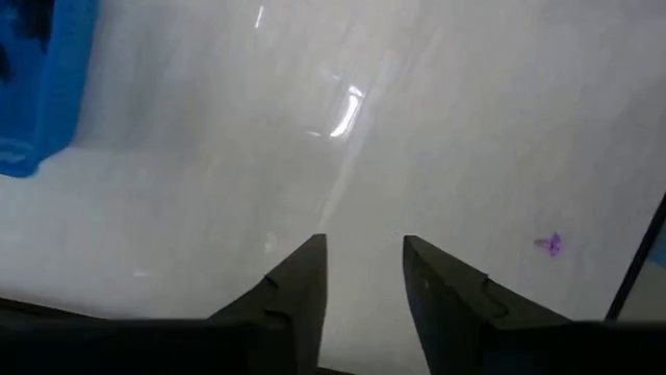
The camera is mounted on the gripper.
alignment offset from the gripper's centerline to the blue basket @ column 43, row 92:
left: 179 millimetres, up: 43 millimetres
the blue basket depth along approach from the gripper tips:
102 millimetres
